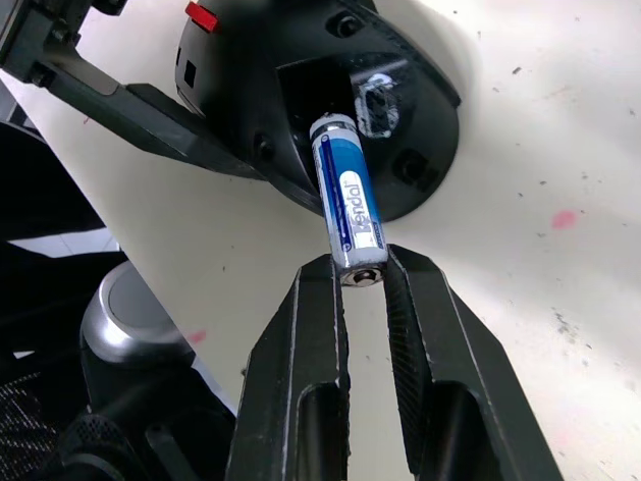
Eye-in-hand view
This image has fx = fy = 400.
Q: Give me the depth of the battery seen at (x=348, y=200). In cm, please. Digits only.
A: 10.0
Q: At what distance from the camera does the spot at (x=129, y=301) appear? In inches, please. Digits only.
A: 12.5
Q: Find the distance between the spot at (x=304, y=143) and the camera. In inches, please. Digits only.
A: 4.5
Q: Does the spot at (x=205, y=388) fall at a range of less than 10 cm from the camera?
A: No
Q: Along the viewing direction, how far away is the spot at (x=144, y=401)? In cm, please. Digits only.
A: 28.5
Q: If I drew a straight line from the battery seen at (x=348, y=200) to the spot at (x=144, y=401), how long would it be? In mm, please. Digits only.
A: 262
